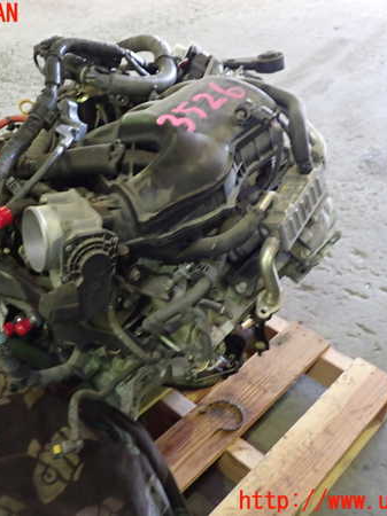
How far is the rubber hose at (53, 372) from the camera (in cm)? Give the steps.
Endpoints: (27, 386), (83, 355)
True size: about 9.5 cm
Size in pixels = sqrt((83 - 27)^2 + (386 - 355)^2) = 64 px
Focal length: about 600 px
Depth = focal length * true size / size in pixels = 600 * 9.5 / 64 = 89.1 cm
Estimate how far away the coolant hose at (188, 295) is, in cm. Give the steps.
Endpoints: (148, 333), (220, 261)
True size: about 15.6 cm
Size in pixels = sqrt((220 - 148)^2 + (333 - 261)^2) = 102 px
Depth = focal length * true size / size in pixels = 600 * 15.6 / 102 = 91.8 cm
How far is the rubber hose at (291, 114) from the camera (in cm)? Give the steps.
Endpoints: (252, 77), (309, 172)
True size: about 19.3 cm
Size in pixels = sqrt((309 - 252)^2 + (172 - 77)^2) = 111 px
Depth = focal length * true size / size in pixels = 600 * 19.3 / 111 = 104.3 cm
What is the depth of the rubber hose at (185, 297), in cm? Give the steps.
Endpoints: (144, 330), (219, 272)
True size: about 14.5 cm
Size in pixels = sqrt((219 - 144)^2 + (330 - 272)^2) = 95 px
Depth = focal length * true size / size in pixels = 600 * 14.5 / 95 = 91.6 cm
